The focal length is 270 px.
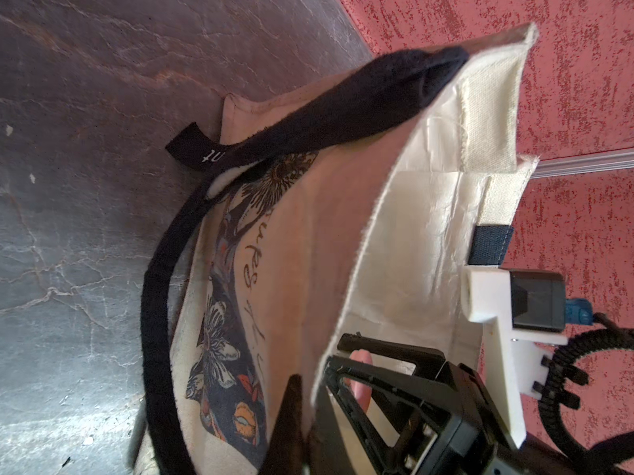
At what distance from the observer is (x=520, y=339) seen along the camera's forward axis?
16.3 centimetres

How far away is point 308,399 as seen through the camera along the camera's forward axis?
3.06 inches

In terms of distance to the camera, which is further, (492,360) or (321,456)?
(492,360)

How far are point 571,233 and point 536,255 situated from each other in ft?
0.29

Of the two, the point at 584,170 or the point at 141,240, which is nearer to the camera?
the point at 141,240

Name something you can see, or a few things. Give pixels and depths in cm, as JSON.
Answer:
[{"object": "navy strap", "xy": [157, 288], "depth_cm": 22.0}]

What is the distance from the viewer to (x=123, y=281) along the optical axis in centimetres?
20.8

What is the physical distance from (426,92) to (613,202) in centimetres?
89.0

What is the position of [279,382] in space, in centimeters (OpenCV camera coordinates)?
(-1.4, 5.1, 9.9)

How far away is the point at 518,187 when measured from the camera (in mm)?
217

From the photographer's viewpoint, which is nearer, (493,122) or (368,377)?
(493,122)

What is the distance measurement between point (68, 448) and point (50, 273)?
4.72 inches

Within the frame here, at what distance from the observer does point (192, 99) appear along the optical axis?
249 millimetres

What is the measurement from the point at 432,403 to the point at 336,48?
0.46m

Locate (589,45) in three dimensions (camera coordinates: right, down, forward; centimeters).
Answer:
(44.1, -29.3, 44.9)

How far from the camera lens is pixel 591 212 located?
27.21 inches

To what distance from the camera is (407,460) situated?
161 mm

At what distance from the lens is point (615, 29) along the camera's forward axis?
42.1 centimetres
